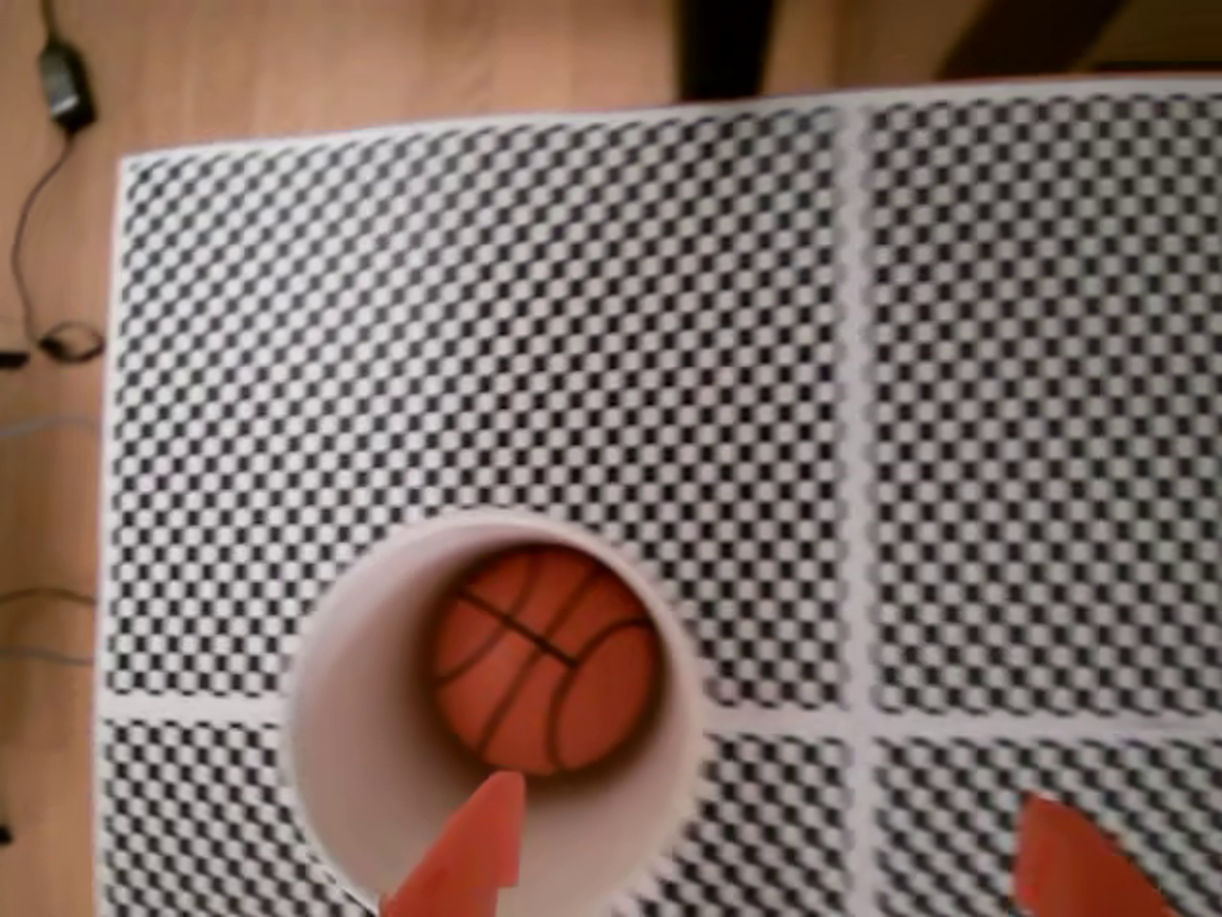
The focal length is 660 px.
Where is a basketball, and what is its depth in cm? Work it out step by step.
Location: (545, 648)
Edges: (432, 660), (659, 660)
Size in the image = 659 − 432 = 227 px
Physical size ≈ 7.9 cm
Distance from the camera = focal length × physical size ÷ size in the image = 660 × 7.9 ÷ 227 = 23.0 cm
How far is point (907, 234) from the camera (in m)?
0.23
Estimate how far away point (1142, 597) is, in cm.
22.7
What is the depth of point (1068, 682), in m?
0.23
